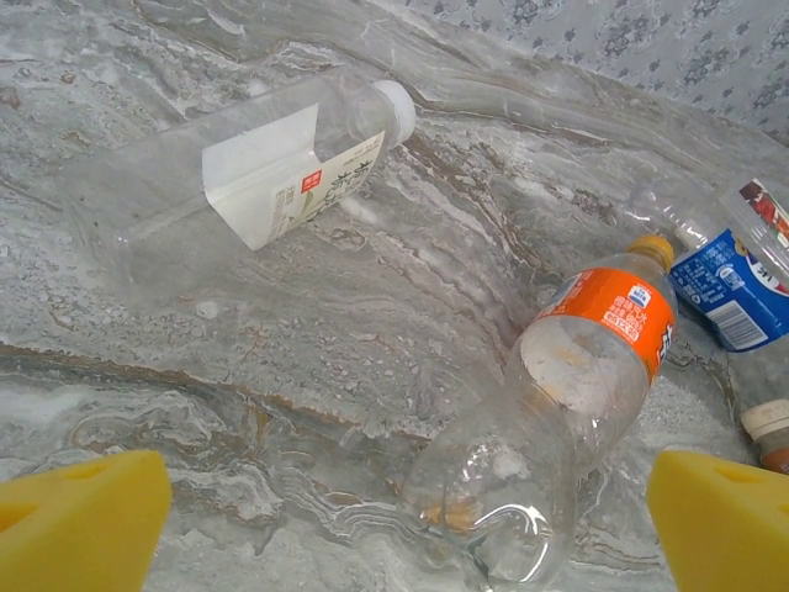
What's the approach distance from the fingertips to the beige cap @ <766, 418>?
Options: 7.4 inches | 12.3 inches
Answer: 7.4 inches
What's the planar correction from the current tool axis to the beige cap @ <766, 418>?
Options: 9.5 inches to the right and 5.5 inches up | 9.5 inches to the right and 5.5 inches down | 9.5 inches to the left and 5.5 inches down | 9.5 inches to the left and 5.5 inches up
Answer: 9.5 inches to the right and 5.5 inches down
